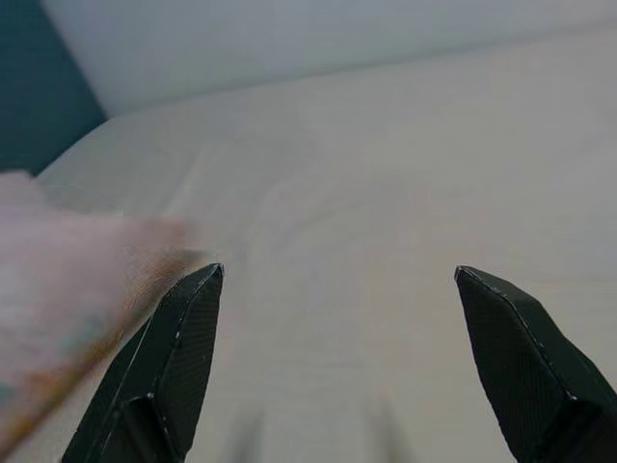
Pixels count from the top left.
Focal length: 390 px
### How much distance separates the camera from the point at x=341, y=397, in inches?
It's 9.4 in away.

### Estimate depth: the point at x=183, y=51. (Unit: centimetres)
Roughly 86.1 cm from the viewpoint.

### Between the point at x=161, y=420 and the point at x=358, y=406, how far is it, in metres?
Looks like 0.188 m.

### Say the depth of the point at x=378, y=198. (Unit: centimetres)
Close to 42.4 cm.

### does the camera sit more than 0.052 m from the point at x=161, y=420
yep

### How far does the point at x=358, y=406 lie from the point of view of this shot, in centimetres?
It's about 23.3 cm away.

